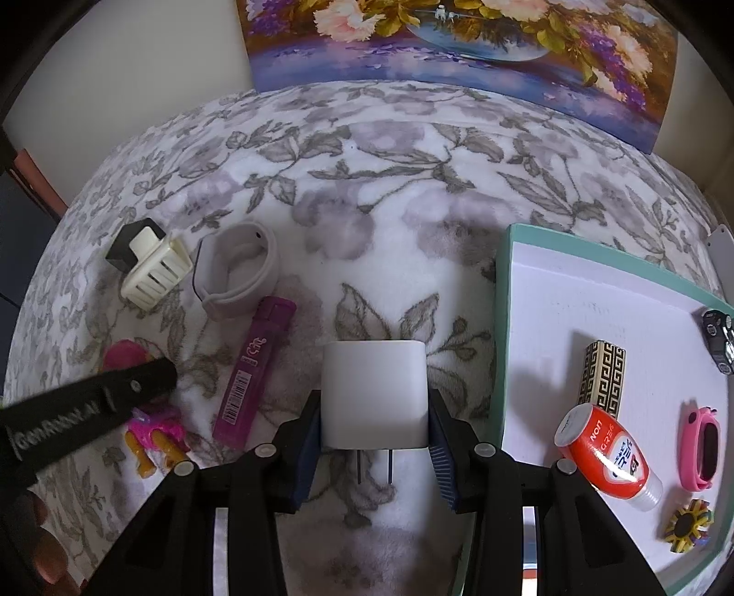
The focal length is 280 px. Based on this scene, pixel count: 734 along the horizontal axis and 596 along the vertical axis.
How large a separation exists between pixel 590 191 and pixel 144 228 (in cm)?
35.7

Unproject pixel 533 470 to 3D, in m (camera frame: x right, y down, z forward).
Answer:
(0.050, 0.046, 0.069)

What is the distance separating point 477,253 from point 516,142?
0.15 m

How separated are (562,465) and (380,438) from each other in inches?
2.50

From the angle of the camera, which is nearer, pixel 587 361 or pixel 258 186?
pixel 587 361

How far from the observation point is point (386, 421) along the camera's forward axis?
98 millimetres

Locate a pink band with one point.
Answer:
(702,446)

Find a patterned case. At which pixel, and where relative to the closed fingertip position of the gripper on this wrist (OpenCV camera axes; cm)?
[601,378], offset (10.9, -1.0, -2.9)

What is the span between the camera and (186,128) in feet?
0.94

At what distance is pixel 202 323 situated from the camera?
15.0 centimetres

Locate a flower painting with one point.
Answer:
(459, 41)

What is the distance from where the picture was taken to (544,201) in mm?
163

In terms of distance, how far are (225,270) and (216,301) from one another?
4.0 cm

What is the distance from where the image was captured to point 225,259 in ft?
0.53

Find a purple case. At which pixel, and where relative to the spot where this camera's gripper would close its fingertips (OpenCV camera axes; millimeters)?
(254, 371), offset (-57, -13, -3)

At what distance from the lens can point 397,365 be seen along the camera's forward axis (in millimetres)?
105

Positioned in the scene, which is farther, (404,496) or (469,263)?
(469,263)

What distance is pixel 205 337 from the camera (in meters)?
0.15

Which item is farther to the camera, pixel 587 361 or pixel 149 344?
pixel 149 344

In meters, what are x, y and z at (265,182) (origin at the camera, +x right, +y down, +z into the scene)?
(-0.084, -0.111, 0.192)

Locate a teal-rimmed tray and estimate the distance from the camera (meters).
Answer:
(503, 322), 0.110 meters

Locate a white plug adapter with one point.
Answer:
(374,391)

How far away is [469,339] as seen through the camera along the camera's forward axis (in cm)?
13.4
